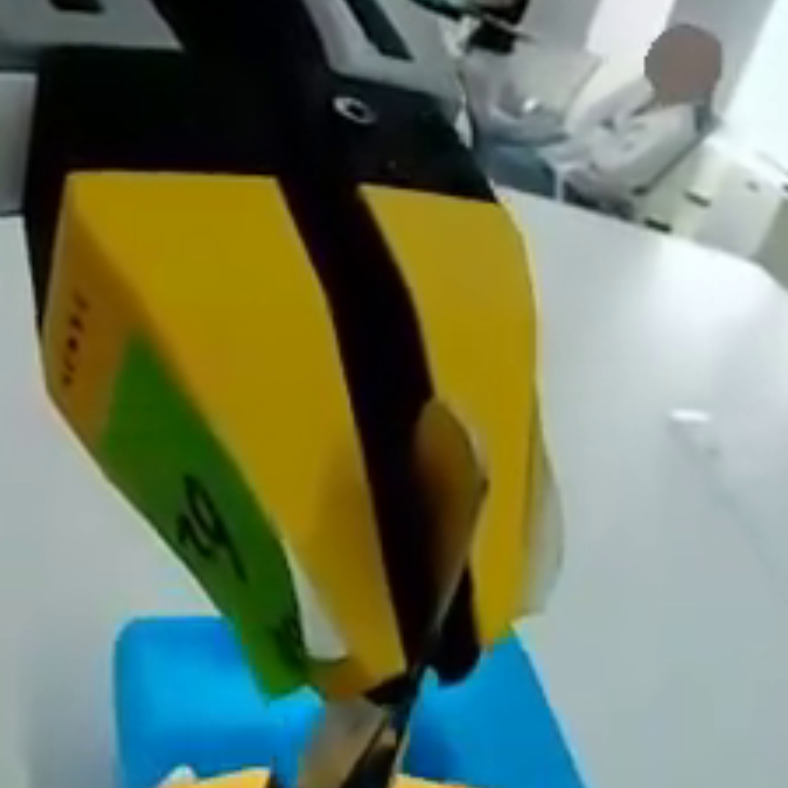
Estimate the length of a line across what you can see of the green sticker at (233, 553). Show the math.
Real size: about 2.8 cm
Endpoints: (113, 388), (302, 648)
Size in pixels = sqrt((302 - 113)^2 + (648 - 388)^2) = 321 px
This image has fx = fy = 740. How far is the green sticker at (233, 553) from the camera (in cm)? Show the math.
Distance from the camera = focal length * real size / size in pixels = 740 * 2.8 / 321 = 6.5 cm
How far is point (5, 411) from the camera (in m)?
0.306
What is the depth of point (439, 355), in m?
0.066
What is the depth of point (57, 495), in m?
0.278
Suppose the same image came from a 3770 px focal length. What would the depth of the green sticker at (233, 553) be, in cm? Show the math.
Distance from the camera = focal length * real size / size in pixels = 3770 * 2.8 / 321 = 32.9 cm
